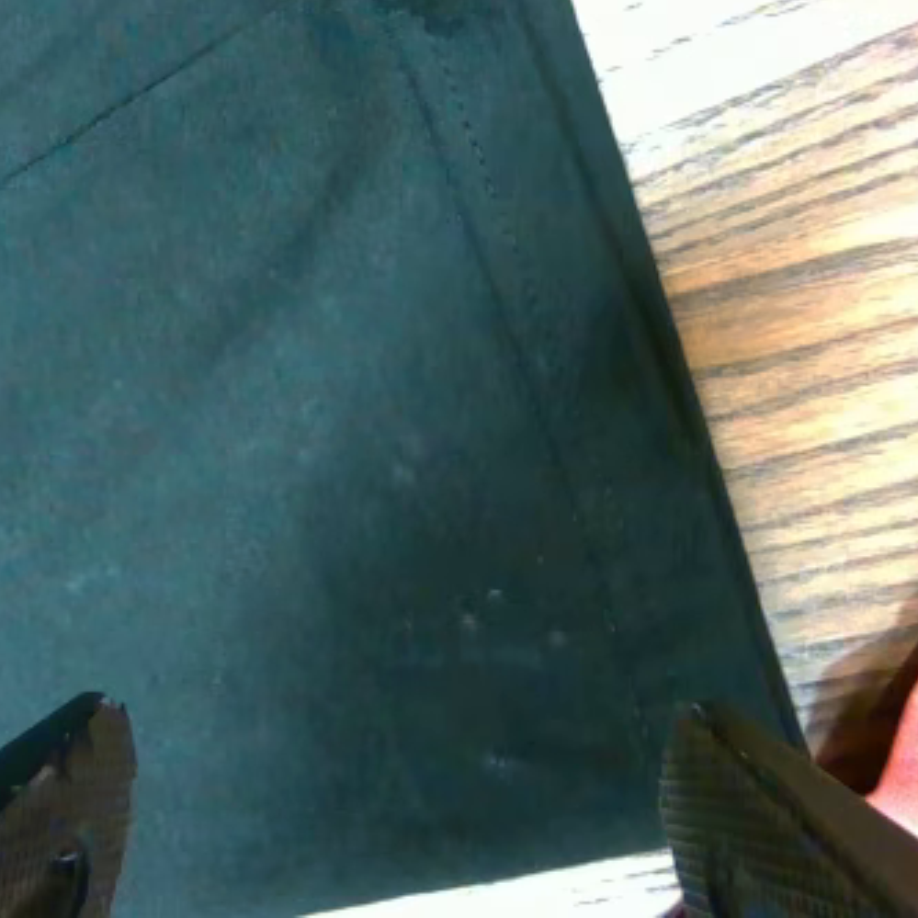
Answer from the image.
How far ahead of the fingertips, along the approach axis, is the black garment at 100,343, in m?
0.071 m.
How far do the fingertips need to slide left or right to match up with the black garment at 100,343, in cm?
Left: 5.0 cm.
